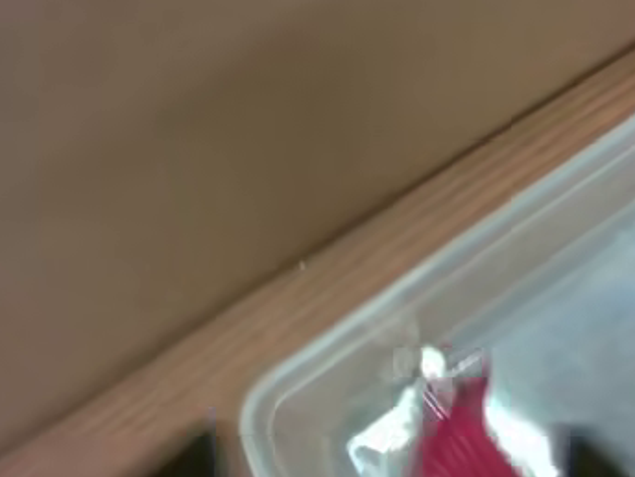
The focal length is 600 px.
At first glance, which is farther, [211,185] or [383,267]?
[383,267]

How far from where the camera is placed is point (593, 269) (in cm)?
30.9

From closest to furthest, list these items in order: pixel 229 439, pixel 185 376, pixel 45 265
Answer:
pixel 45 265
pixel 229 439
pixel 185 376

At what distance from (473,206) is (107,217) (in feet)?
0.669

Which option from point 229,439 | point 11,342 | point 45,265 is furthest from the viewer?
point 229,439

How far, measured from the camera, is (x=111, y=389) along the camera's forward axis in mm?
388

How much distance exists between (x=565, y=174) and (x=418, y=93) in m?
0.109

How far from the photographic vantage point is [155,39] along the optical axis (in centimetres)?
22.8

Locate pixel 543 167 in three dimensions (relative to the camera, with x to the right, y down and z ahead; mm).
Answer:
(139, -44, 353)

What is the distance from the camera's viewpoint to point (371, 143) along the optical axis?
32.9cm

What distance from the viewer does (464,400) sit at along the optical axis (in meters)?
0.292

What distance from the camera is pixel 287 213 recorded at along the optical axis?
341mm

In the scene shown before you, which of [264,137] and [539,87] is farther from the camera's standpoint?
[539,87]

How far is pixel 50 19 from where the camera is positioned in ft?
0.678

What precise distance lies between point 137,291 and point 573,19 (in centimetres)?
28.7

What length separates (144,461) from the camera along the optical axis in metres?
0.359

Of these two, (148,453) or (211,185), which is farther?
(148,453)

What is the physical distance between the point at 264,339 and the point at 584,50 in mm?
265

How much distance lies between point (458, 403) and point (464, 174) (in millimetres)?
149

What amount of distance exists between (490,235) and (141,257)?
0.581 feet

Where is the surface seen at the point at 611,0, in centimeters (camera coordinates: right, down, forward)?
(17.3, -13.9, 33.1)

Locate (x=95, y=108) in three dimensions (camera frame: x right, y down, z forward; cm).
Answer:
(-8.3, -5.0, 23.8)

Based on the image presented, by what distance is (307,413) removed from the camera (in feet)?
0.849
